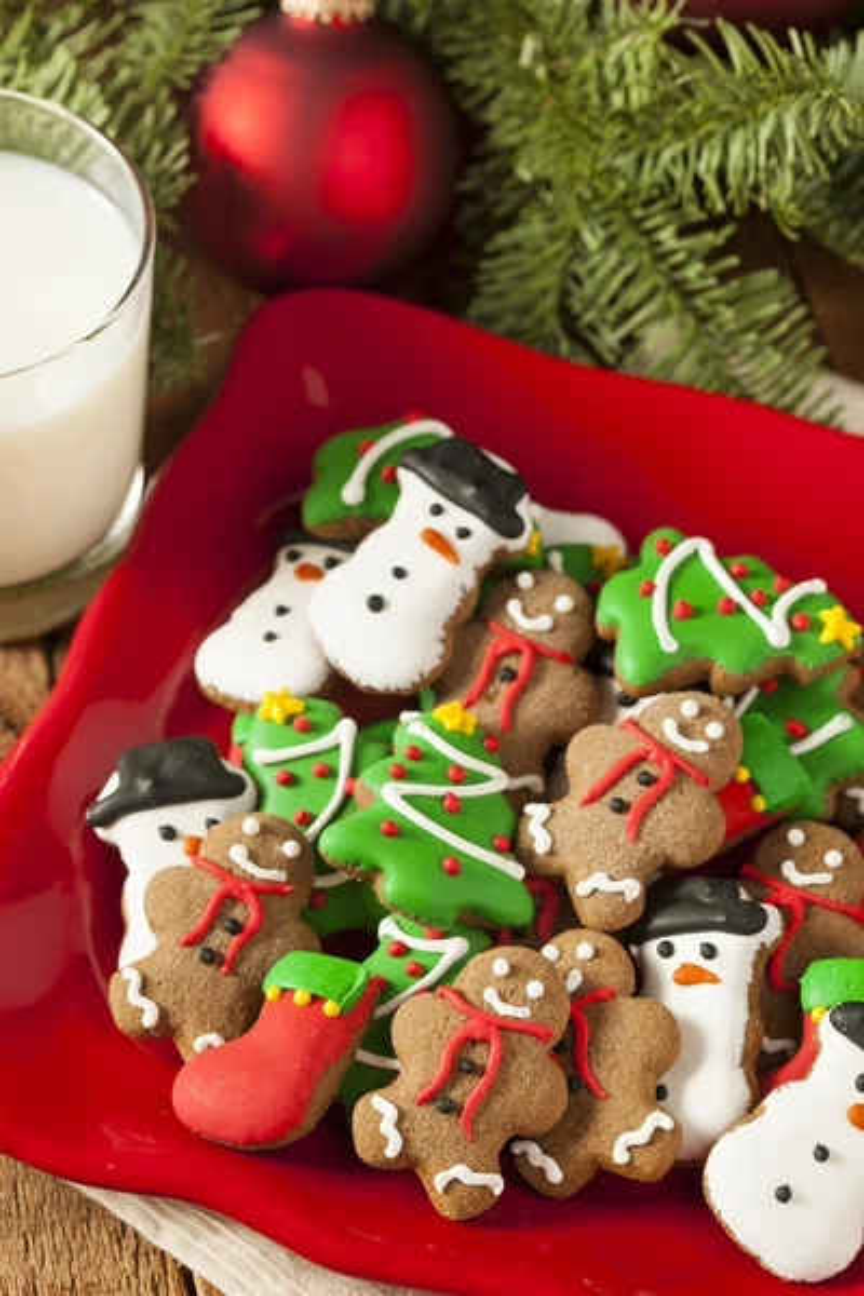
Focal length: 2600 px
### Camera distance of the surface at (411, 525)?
It's about 0.609 meters away.

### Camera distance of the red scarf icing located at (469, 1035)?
It's about 0.543 meters away.

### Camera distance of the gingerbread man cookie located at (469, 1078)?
It's about 0.541 meters away.

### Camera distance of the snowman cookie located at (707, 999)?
It's about 0.558 meters away.

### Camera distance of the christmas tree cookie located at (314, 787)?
It's about 0.587 meters away.

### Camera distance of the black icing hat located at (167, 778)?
It's about 0.580 meters away.

